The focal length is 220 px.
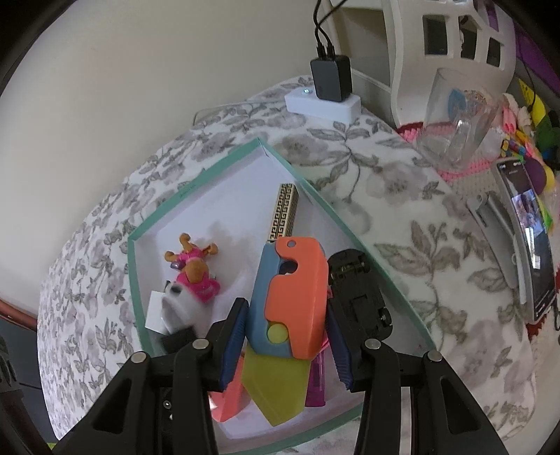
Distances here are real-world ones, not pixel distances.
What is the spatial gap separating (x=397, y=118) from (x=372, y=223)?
0.604ft

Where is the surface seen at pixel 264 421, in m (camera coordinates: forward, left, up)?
(0.141, 0.017, -0.151)

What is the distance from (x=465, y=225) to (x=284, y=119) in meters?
0.29

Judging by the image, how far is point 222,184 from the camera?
265mm

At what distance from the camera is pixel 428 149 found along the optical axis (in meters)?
0.21

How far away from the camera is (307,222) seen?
0.684 feet

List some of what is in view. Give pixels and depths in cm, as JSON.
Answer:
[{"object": "black toy car", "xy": [357, 290], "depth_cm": 14.6}, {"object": "orange-and-blue toy knife", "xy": [292, 293], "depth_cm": 11.0}]

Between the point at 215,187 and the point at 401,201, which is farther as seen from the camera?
the point at 215,187

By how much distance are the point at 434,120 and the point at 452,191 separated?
95 mm

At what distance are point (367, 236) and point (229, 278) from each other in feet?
0.45

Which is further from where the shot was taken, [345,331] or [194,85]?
[194,85]

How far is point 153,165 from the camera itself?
14.32 inches

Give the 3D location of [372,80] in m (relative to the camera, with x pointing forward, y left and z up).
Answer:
(0.288, -0.166, 0.310)

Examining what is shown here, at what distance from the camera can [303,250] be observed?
0.12m

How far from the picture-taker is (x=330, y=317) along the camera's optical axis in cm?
10.1

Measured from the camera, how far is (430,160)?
20.5 cm

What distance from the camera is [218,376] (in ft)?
0.21

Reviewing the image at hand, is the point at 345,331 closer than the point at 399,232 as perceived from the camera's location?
Yes
